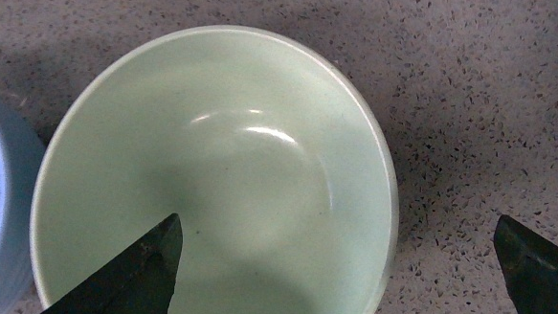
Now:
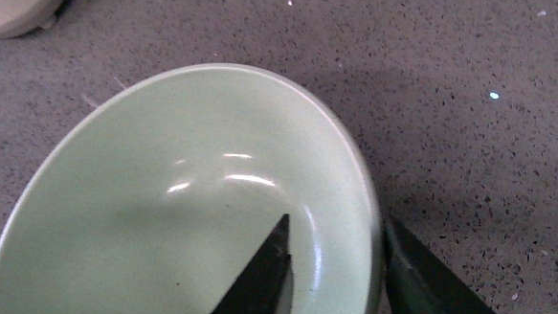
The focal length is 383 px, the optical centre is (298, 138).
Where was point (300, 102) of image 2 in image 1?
moved
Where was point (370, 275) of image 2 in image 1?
moved
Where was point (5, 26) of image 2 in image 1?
out of view
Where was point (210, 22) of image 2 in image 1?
out of view
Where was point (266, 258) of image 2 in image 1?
on the gripper
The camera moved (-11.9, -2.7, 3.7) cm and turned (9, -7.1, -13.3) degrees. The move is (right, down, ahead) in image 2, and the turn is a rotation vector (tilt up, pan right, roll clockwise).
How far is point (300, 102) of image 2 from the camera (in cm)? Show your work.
Match in image 1: it moved, so can't triangulate
Depth ≈ 11.7 cm
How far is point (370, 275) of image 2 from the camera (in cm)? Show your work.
Match in image 1: it moved, so can't triangulate
Depth ≈ 9.3 cm
